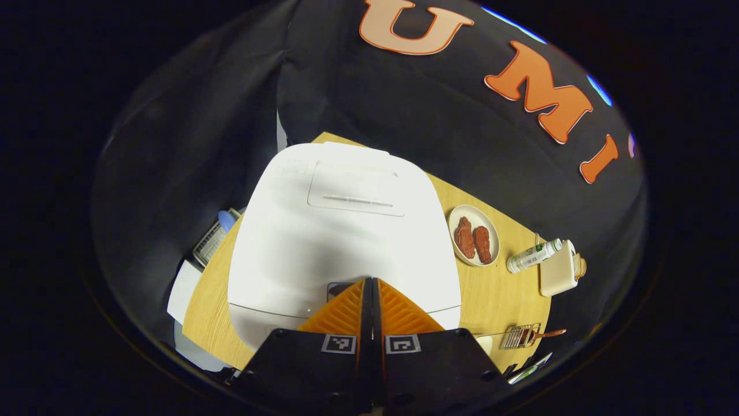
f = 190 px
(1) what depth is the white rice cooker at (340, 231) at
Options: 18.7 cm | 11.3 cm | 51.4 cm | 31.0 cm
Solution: 18.7 cm
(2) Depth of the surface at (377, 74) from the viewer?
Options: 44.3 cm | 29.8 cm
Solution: 44.3 cm
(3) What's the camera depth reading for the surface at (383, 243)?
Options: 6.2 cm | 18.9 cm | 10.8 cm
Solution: 18.9 cm
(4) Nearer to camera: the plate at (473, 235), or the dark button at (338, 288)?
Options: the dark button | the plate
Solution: the dark button
